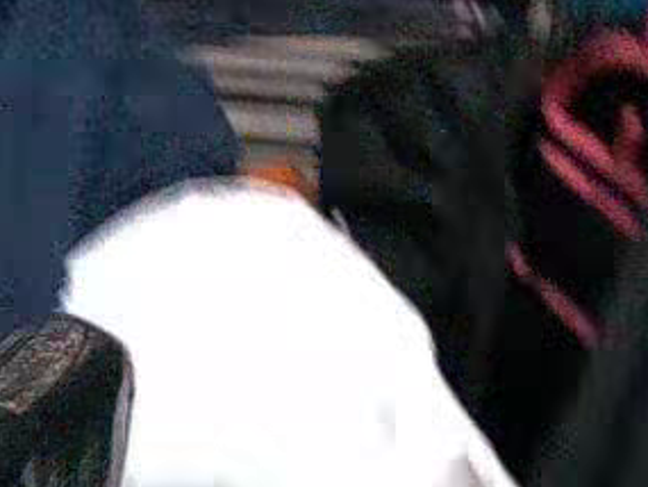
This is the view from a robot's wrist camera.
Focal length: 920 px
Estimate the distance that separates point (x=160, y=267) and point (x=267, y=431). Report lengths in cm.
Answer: Around 5.1 cm, point to point.
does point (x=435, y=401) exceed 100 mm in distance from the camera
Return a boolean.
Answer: true
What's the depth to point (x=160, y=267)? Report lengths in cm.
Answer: That's 23.4 cm.
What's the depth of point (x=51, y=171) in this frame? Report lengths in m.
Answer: Close to 0.245 m.
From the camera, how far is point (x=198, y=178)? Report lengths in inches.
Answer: Depth: 9.7 in.
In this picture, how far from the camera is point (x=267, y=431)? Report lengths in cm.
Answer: 21.5 cm.
